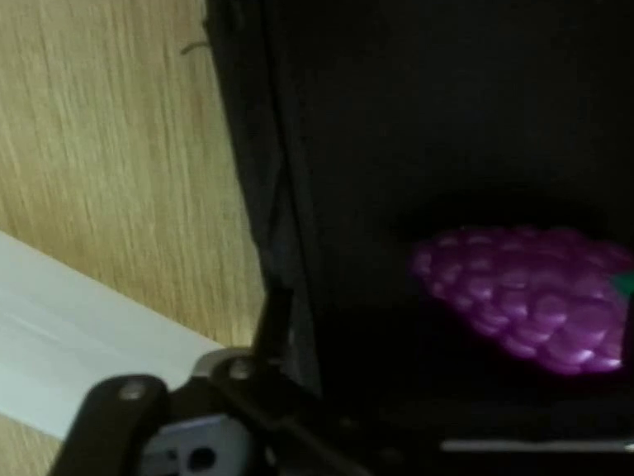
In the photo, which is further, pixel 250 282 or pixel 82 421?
pixel 250 282

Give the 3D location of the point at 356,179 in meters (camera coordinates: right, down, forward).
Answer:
(0.014, -0.020, 0.212)

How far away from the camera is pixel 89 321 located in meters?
0.207

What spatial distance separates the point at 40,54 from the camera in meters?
0.197

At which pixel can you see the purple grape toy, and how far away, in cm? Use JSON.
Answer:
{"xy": [526, 302], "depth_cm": 18.2}

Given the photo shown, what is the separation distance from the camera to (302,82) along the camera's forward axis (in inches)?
7.82

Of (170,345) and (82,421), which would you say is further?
(170,345)

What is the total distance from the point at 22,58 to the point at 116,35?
3.1cm

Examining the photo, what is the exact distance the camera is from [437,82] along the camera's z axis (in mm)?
198

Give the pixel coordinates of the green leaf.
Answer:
(630,283)

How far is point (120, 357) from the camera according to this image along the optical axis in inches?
8.11

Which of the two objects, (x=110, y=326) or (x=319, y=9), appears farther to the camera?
(x=110, y=326)

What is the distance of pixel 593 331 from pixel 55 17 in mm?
190

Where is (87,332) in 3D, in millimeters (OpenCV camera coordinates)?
(-76, 31, 205)

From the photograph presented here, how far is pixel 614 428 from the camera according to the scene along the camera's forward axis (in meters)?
0.179

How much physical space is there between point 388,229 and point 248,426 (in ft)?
0.409

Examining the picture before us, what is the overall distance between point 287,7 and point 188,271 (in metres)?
0.102

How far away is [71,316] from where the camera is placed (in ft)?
0.675

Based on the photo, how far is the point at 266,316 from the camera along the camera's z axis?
0.139 meters
